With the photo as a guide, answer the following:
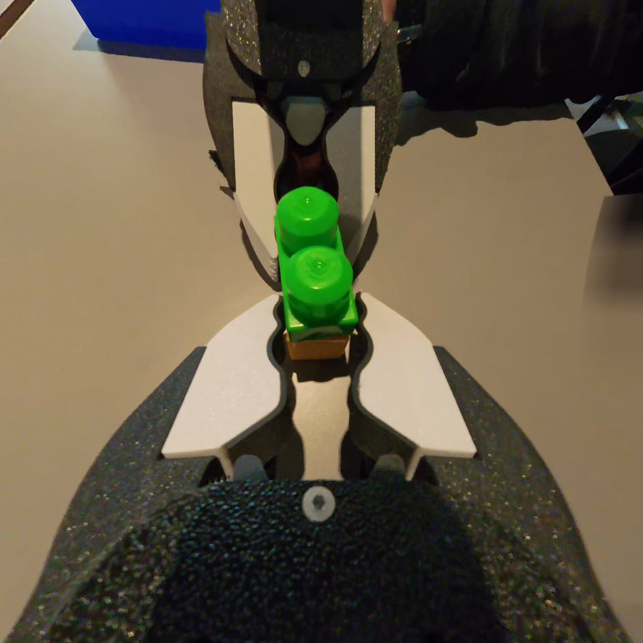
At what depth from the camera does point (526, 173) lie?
240mm

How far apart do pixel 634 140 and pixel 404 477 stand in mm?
546

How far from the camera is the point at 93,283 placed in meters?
0.178

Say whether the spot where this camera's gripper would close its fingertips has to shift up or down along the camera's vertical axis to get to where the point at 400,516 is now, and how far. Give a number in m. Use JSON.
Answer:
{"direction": "down", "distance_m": 0.045}

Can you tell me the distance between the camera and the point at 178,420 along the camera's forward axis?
2.70 inches

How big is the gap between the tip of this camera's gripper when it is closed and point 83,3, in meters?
0.378

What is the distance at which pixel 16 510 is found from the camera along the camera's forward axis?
0.427 feet

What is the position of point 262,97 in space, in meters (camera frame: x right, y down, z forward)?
(-0.031, -0.116, 0.140)

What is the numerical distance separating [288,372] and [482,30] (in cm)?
30.8

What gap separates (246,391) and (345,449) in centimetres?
9.5

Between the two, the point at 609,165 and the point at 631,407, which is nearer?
the point at 631,407

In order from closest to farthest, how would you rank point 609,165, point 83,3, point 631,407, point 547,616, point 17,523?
point 547,616, point 17,523, point 631,407, point 83,3, point 609,165

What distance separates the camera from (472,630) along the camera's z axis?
0.122 ft

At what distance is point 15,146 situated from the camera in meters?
0.219

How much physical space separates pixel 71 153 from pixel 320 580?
322 millimetres

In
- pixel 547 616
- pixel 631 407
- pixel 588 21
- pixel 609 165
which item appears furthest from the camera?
pixel 609 165

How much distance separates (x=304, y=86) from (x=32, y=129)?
0.256m

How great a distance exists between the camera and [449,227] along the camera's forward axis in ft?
0.697

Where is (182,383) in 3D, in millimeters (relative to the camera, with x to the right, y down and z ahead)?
(-41, 18, 79)

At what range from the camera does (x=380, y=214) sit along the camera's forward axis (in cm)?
21.4

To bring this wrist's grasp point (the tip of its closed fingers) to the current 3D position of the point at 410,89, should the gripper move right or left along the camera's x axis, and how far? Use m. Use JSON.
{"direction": "right", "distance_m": 0.082}

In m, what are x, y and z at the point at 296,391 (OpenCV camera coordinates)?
(-0.015, 0.041, 0.159)

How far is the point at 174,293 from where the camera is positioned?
0.178 meters

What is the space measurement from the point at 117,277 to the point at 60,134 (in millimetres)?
158

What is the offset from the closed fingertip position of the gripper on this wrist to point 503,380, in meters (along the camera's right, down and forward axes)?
(0.113, 0.047, 0.024)

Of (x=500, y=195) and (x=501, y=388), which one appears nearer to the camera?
(x=501, y=388)

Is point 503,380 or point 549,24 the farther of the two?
point 549,24
